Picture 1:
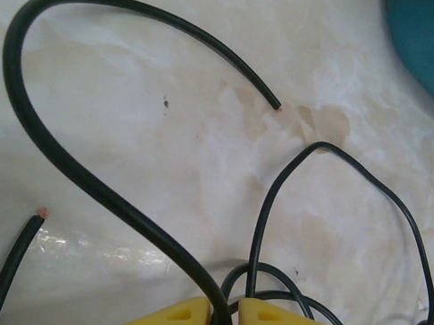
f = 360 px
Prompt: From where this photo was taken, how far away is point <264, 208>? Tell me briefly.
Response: The camera is 138 mm from point <264, 208>.

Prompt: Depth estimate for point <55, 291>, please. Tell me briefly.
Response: Close to 93 mm.

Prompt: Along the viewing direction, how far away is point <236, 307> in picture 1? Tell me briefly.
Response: 124 mm, roughly.

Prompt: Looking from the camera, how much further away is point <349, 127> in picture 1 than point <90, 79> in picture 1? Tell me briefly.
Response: Approximately 76 mm.

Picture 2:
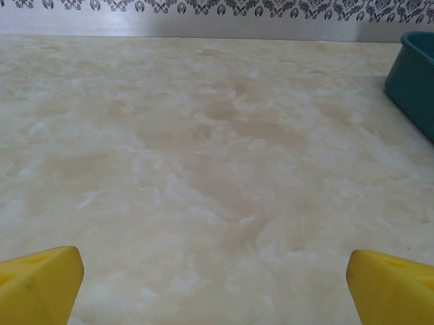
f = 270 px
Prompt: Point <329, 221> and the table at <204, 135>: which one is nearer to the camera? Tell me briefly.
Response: That's point <329, 221>.

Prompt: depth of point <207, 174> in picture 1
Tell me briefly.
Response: About 128 mm.

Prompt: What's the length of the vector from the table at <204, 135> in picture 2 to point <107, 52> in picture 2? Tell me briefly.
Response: Roughly 211 mm.

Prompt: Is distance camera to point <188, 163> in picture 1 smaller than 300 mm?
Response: Yep.

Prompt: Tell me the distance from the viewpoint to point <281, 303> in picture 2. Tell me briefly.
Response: The depth is 155 mm.

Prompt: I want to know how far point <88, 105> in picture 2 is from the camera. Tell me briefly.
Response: It's 273 mm away.

